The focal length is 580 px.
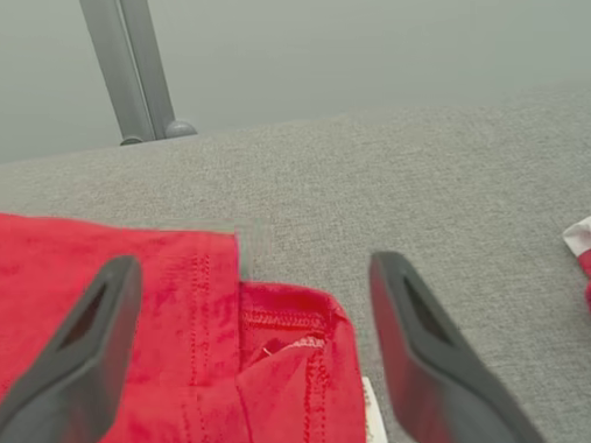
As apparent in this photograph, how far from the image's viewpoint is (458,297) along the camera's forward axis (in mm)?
234

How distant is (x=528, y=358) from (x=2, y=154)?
669 millimetres

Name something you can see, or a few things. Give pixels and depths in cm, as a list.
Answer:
- stitched red hem (294, 356): 18.6 cm

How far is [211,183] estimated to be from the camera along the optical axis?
327 mm

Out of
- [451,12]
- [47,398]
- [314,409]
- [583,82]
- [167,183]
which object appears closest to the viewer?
[47,398]

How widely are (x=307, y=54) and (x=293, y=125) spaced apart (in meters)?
0.299

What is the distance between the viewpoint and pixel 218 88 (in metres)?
0.685

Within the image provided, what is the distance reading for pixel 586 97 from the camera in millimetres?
388

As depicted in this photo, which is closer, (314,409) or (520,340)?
(314,409)

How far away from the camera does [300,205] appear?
0.973 feet

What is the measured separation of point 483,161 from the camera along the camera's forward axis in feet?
1.059

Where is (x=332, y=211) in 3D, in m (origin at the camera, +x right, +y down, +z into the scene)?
(0.018, -0.004, 0.290)

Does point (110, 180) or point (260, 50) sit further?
point (260, 50)

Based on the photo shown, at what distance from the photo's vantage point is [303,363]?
0.601 feet

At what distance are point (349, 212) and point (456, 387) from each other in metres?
0.211

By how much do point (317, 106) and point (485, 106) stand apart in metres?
0.339

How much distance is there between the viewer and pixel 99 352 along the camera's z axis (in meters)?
0.082

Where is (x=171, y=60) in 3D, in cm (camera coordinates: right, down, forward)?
(-14.4, -18.7, 66.2)
